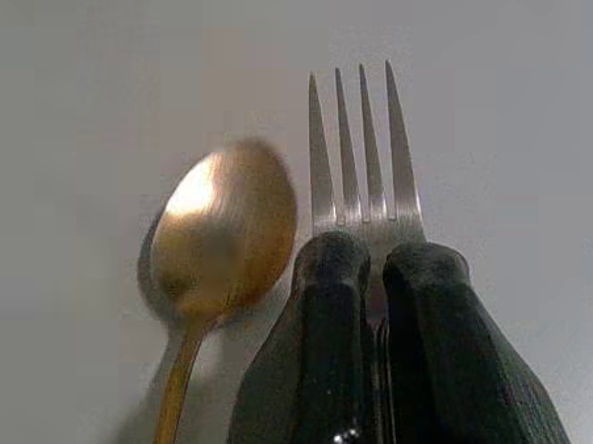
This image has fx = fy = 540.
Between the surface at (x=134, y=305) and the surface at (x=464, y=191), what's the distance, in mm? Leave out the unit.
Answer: 100
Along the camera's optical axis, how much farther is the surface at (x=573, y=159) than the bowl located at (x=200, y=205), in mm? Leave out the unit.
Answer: not in the image
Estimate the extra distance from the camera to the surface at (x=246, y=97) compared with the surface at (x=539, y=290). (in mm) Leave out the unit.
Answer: 62
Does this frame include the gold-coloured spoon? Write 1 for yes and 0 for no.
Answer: 1
